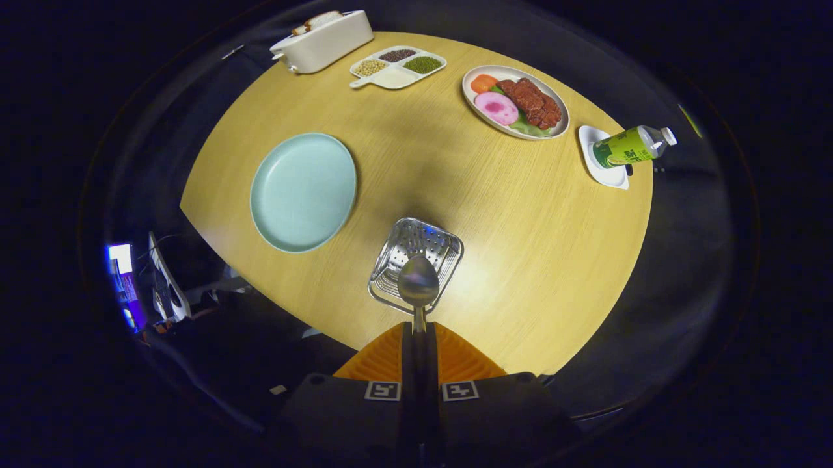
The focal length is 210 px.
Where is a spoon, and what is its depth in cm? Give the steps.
Pixel: (418, 285)
Opposite edges: (404, 300), (439, 287)
Size in the image = sqrt((439 - 404)^2 + (300 - 287)^2) = 37 px
True size ≈ 2.7 cm
Depth = focal length * true size / size in the image = 210 * 2.7 / 37 = 15.3 cm
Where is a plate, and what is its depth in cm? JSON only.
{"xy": [302, 197], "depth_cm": 30.1}
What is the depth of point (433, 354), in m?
0.096
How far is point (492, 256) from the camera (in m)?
0.303
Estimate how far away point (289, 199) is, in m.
0.300
